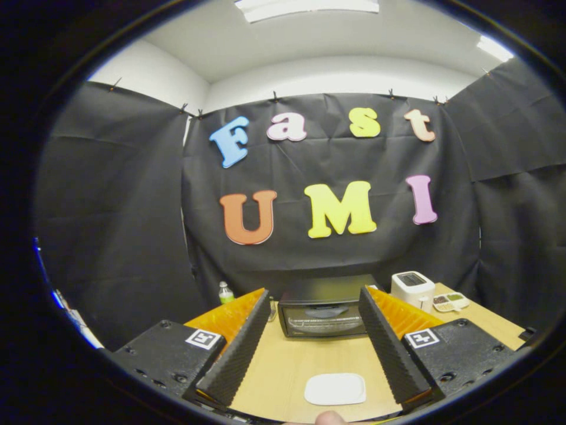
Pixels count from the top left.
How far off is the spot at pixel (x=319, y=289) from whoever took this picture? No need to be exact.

~0.58m.

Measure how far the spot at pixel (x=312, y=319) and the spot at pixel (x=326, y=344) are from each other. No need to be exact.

~0.13m.

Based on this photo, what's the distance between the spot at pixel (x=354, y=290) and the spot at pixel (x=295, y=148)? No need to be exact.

~0.88m.

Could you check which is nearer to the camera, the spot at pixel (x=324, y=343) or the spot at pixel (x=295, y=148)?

The spot at pixel (x=324, y=343).

